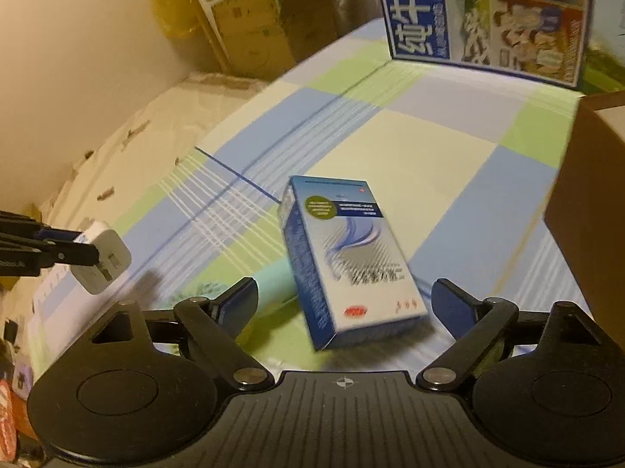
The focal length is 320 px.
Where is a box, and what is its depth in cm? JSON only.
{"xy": [358, 291], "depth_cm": 18.1}
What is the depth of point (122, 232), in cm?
33.9
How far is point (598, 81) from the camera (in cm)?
28.9
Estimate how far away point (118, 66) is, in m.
1.160
